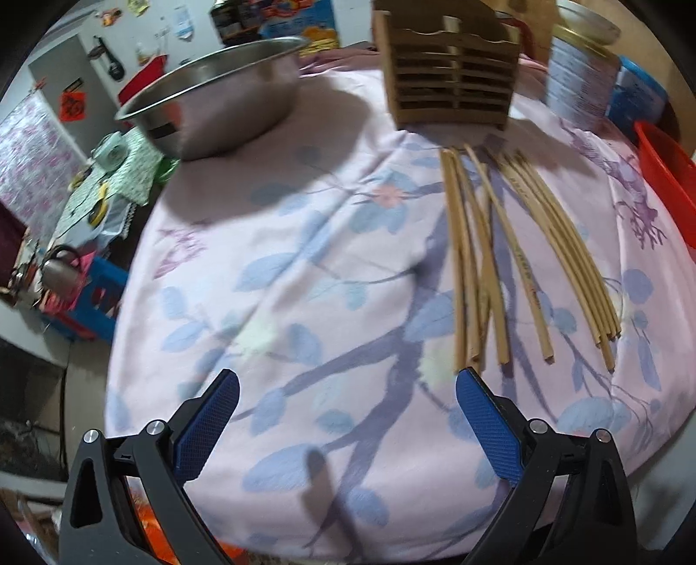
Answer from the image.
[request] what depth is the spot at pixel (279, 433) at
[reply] 13.7 cm
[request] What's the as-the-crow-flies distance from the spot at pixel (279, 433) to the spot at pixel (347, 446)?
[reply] 4.0 cm
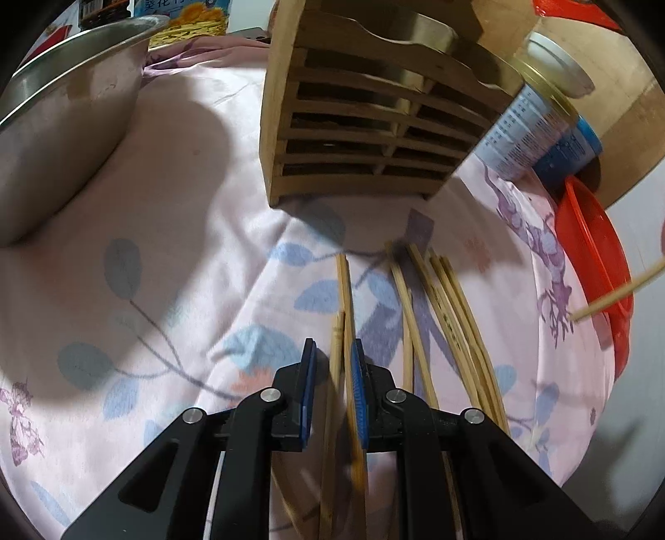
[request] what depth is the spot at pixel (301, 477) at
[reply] 10.0 cm
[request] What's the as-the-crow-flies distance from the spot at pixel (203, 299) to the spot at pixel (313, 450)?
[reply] 9.5 cm
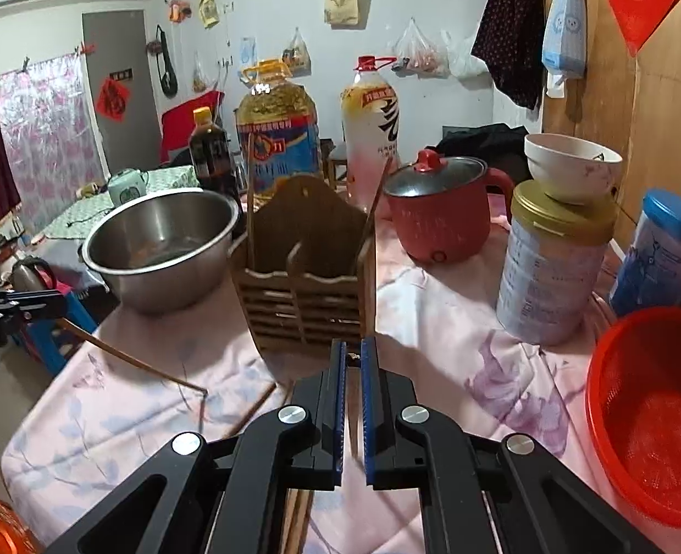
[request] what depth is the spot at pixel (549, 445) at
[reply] 25.0 cm
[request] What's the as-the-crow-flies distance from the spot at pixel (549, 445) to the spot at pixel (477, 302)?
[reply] 22.8 cm
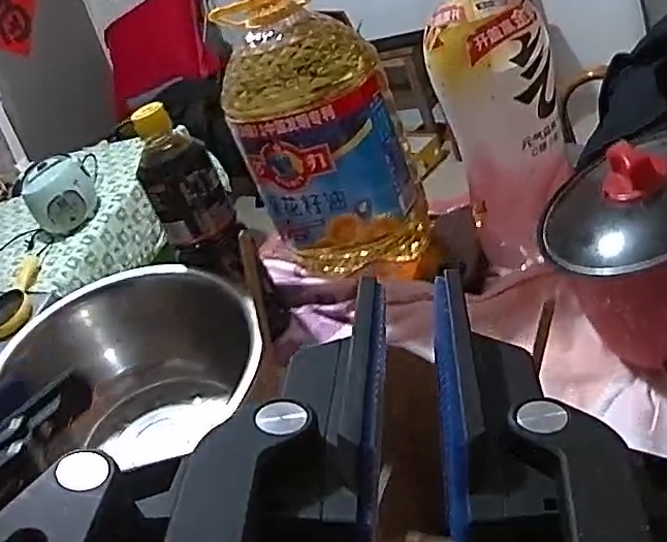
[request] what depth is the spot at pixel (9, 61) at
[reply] 256.7 cm
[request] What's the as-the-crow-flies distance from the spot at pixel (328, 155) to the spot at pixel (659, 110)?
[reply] 41.7 cm
